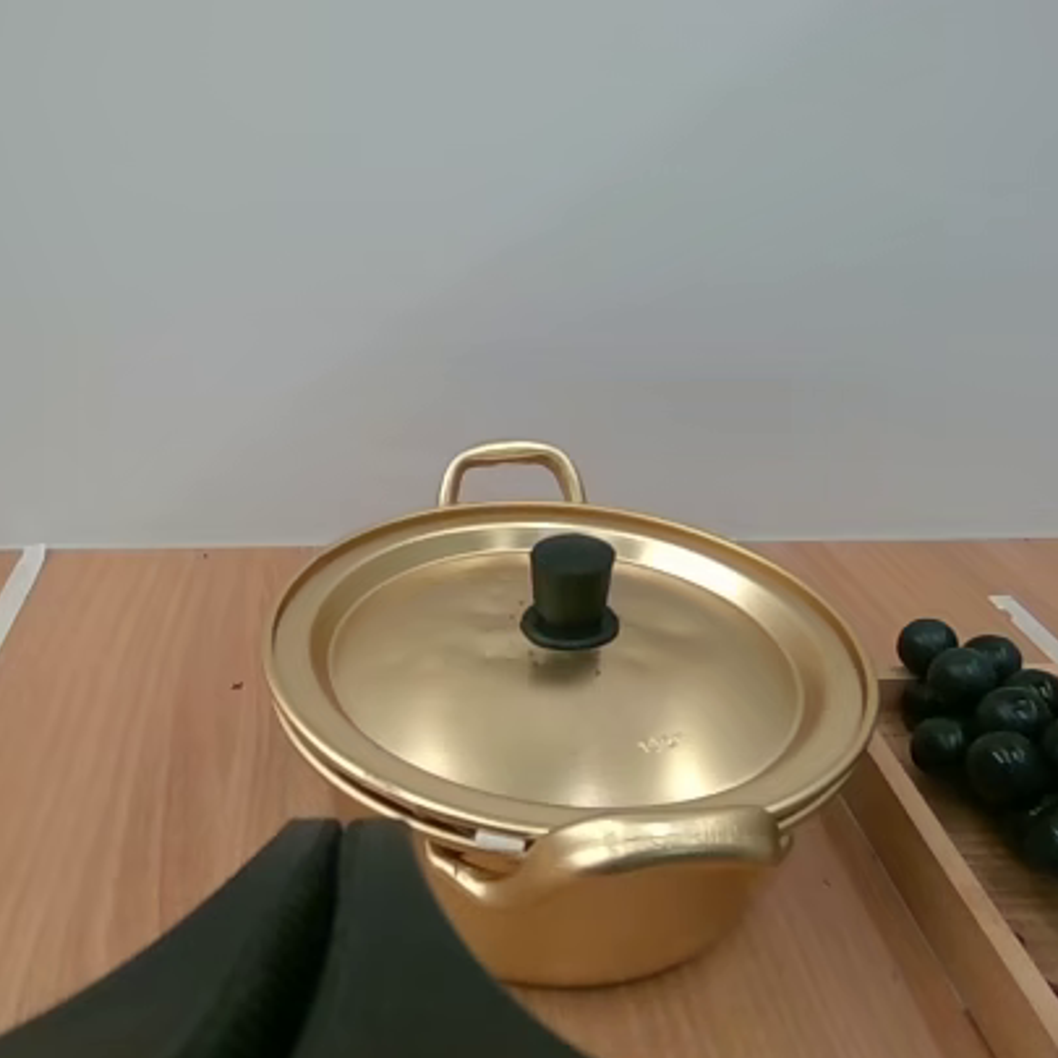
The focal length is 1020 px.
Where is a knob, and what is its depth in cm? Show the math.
Location: (568, 615)
Edge pixels: (569, 534), (569, 649)
Size in the image = 649 − 534 = 115 px
True size ≈ 3.2 cm
Distance from the camera = focal length × true size ÷ size in the image = 1020 × 3.2 ÷ 115 = 28.4 cm
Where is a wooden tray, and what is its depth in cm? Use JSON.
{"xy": [1009, 933], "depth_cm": 26.6}
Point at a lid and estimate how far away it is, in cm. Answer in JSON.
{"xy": [523, 667], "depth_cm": 27.3}
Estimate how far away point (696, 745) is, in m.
0.255
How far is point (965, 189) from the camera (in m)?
0.433
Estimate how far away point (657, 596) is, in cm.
31.4
